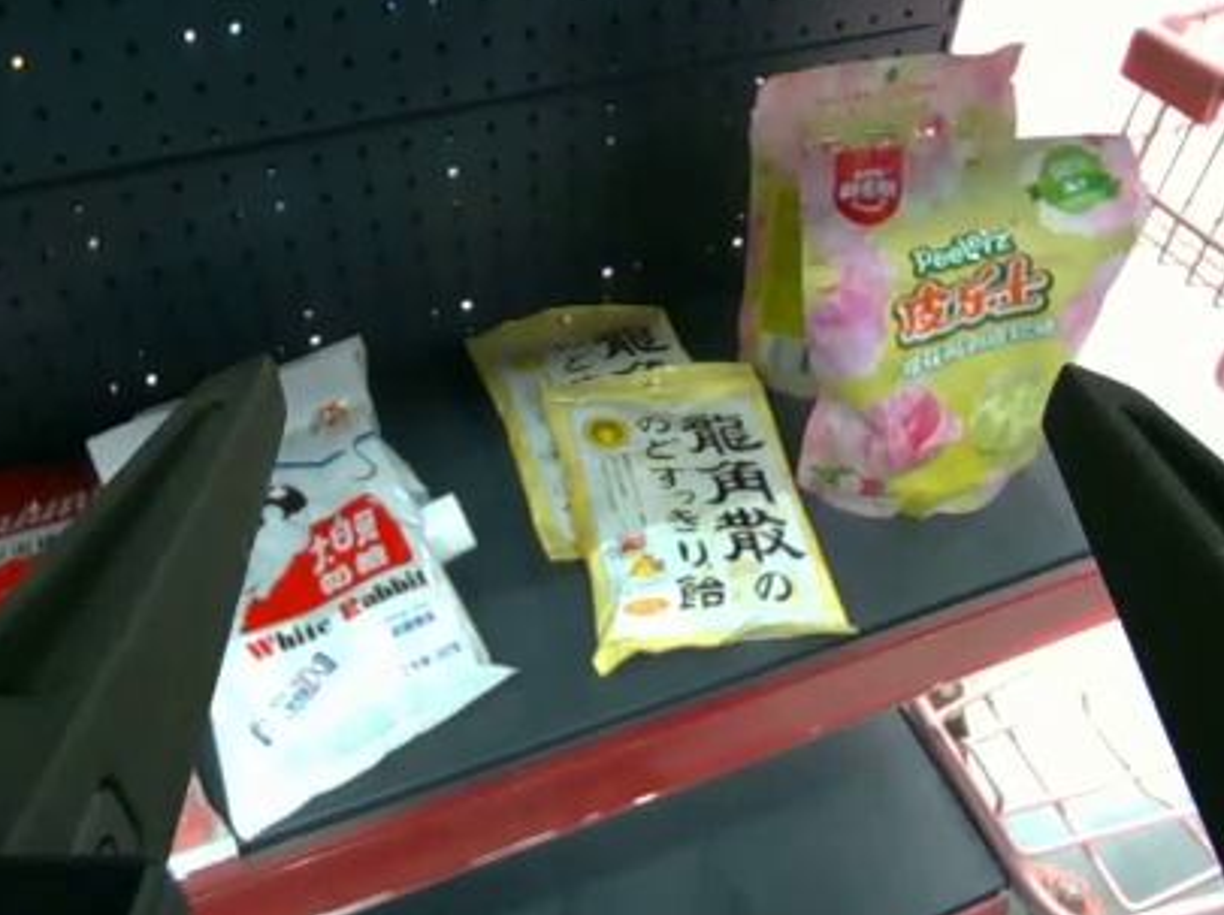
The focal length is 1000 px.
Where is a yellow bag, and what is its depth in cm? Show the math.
Location: (696, 529)
Edge pixels: (578, 532), (795, 492)
Size in pixels = √((795 − 578)² + (532 − 492)²) = 221 px
Actual size ≈ 12.2 cm
Distance = focal length × actual size / size in pixels = 1000 × 12.2 / 221 = 55.2 cm
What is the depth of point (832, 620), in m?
0.50
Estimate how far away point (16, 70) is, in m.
0.47
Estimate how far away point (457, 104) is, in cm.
55.2
